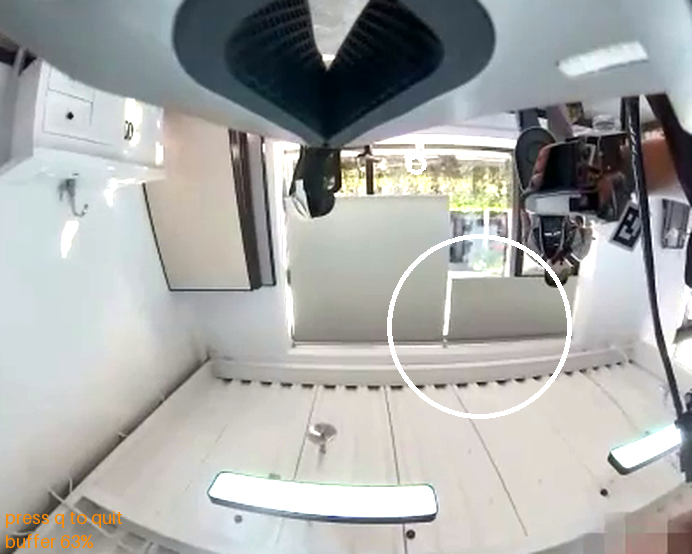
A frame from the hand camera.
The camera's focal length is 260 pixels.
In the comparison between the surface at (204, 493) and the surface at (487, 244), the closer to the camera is the surface at (204, 493).
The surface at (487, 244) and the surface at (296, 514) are 286 centimeters apart.
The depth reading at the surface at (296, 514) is 101 centimeters.
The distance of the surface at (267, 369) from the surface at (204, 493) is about 149 centimeters.
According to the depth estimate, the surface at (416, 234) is 263 centimeters from the camera.
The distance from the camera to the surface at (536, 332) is 286 centimeters.
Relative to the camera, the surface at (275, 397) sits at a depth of 249 centimeters.
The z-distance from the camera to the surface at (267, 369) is 274 centimeters.
